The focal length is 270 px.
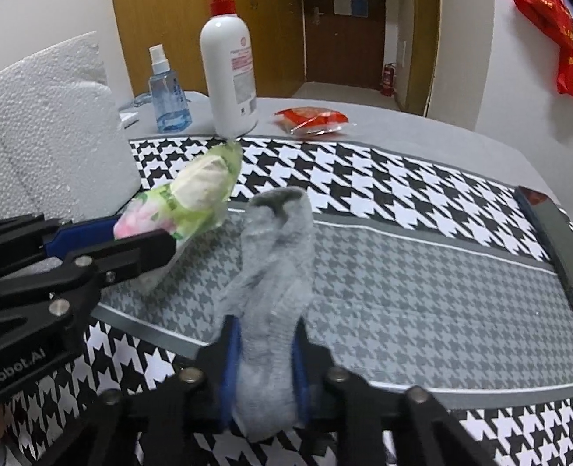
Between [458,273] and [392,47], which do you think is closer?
[458,273]

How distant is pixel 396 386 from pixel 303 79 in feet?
12.498

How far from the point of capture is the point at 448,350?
0.390 feet

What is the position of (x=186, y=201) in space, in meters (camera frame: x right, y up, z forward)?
(-0.050, 0.016, 0.127)

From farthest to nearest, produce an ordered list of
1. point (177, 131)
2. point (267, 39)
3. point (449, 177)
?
1. point (267, 39)
2. point (177, 131)
3. point (449, 177)

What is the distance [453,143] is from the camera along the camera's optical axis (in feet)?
1.000

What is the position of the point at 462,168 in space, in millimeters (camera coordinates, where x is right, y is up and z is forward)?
(206, 78, 257)

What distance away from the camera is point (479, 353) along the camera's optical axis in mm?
114

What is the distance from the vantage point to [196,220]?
0.135 metres

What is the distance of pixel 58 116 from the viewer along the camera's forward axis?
0.403ft

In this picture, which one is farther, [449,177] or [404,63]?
[404,63]

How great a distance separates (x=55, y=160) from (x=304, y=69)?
3.796 m

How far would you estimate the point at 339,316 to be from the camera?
0.454 ft

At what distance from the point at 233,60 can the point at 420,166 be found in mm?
221

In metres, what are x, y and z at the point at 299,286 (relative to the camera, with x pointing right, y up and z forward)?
(0.006, -0.025, 0.122)

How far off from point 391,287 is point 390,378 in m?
0.056

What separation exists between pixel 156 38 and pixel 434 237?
1.587 m

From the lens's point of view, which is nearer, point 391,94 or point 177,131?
point 177,131

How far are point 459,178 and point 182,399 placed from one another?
30.1 cm

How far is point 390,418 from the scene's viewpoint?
6.3 centimetres

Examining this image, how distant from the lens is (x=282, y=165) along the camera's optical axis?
247 mm

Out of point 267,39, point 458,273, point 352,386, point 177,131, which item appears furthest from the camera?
point 267,39

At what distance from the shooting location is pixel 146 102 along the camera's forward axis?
1.263 meters
